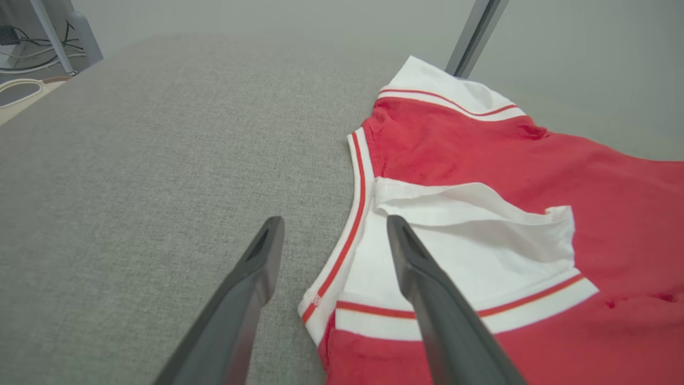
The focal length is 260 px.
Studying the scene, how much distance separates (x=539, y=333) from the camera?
139 millimetres

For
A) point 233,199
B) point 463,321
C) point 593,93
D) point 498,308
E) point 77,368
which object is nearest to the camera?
point 463,321

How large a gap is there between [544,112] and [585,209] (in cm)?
20.9

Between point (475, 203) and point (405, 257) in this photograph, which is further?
point (475, 203)

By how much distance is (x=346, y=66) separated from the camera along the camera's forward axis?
0.338 m

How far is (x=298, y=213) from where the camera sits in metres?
0.171

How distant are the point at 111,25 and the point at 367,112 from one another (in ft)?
2.778

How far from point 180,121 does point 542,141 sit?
0.334 m

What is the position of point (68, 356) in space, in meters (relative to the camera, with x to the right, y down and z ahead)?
(-0.125, 0.070, 0.109)

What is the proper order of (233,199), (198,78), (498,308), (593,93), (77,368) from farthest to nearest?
(593,93) → (198,78) → (233,199) → (498,308) → (77,368)

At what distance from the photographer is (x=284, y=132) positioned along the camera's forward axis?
0.721 ft

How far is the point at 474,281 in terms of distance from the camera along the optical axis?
0.507 feet

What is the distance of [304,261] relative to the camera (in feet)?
0.499

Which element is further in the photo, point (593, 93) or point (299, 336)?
point (593, 93)

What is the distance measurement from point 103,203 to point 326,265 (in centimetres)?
14.4

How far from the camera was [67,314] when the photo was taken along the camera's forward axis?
11.8 cm

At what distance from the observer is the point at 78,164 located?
0.173m

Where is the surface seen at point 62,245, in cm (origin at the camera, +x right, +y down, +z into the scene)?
(-15.7, 2.4, 13.7)

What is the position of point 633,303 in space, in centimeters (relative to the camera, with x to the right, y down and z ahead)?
(18.0, 6.3, 15.1)

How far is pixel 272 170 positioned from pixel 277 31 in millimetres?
625

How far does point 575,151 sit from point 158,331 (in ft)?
1.162

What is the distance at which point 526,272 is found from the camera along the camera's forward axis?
161 mm

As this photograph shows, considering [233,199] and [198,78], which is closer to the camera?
[233,199]
